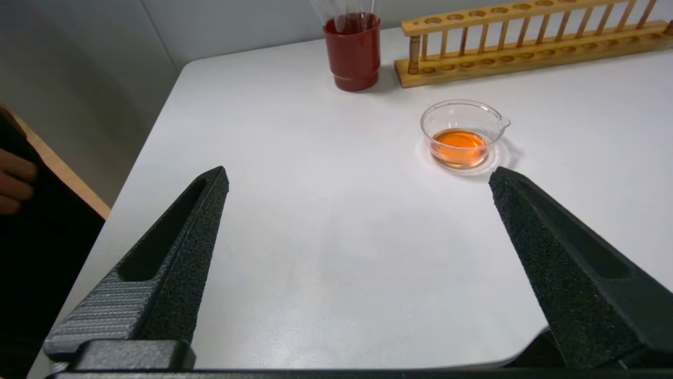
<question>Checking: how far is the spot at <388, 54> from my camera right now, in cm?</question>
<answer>56.3 cm</answer>
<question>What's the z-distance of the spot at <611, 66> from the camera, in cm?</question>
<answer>45.8 cm</answer>
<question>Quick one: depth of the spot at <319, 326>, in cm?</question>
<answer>28.1 cm</answer>
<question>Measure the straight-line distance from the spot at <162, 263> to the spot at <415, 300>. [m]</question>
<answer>0.243 m</answer>
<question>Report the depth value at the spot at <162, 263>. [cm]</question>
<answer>8.0 cm</answer>
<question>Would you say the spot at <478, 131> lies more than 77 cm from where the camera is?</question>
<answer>nope</answer>
